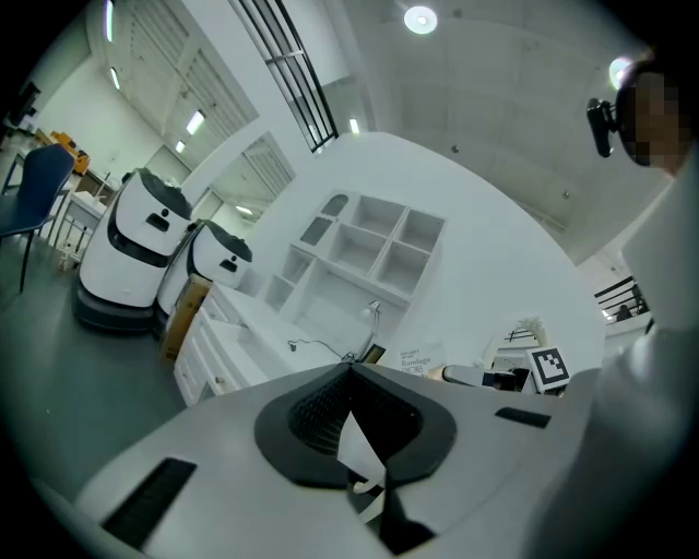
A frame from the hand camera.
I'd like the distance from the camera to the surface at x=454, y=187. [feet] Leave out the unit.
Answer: 4.3
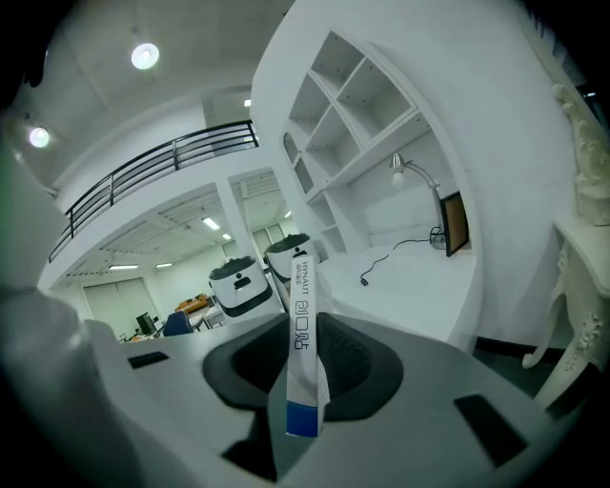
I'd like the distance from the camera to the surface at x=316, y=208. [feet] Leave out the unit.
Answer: 3.8
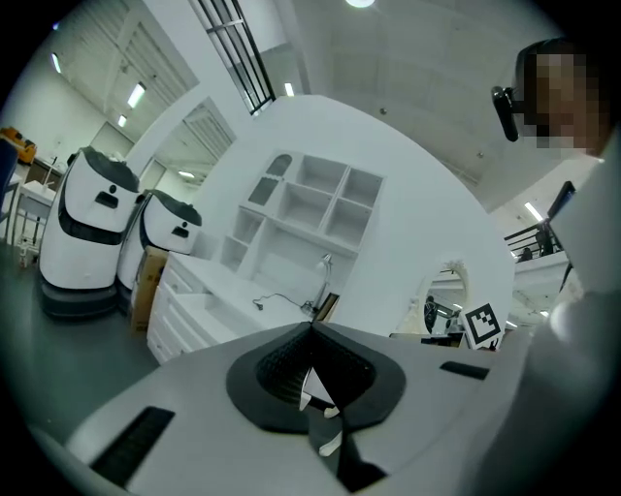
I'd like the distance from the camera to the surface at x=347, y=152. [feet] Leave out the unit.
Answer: 4.4
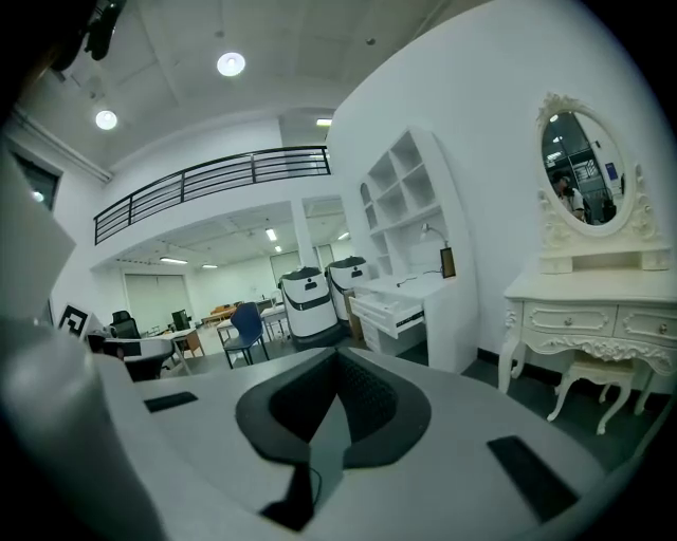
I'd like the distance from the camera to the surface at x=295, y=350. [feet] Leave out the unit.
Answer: 6.6
